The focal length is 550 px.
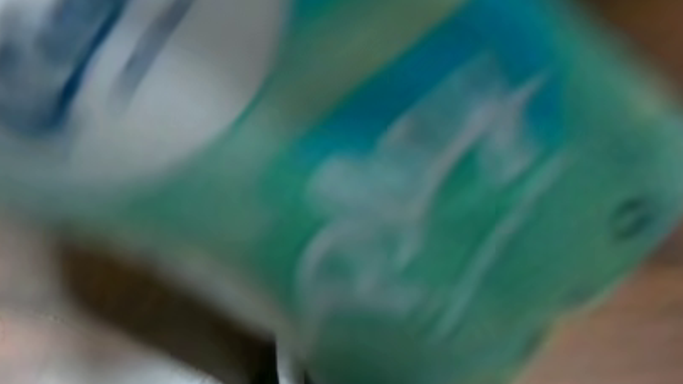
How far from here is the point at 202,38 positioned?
0.220 ft

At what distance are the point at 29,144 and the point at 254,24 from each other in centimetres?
3.4

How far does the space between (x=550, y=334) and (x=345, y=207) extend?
0.048 m

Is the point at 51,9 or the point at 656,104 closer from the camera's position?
the point at 51,9

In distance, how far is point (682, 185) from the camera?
93mm

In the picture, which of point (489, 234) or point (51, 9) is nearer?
point (51, 9)

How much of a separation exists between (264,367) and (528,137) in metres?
0.053

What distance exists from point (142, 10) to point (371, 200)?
0.039 m

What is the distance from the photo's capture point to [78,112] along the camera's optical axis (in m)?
0.067

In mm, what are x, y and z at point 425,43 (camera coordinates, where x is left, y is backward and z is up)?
(-10, -73, 19)

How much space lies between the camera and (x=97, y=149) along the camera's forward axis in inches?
2.74

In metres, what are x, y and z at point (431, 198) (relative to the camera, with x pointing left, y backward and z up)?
(-0.012, -0.079, -0.001)

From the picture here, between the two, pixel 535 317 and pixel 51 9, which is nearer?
pixel 51 9

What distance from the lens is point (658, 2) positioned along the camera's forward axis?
84 mm

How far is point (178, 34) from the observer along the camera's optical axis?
67 mm

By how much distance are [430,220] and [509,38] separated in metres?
0.026

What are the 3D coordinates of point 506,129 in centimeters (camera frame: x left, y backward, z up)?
(-2.2, -7.8, 0.8)

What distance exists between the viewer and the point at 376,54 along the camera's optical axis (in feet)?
0.236

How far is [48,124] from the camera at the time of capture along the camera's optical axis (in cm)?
6.7

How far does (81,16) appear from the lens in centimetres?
6.4
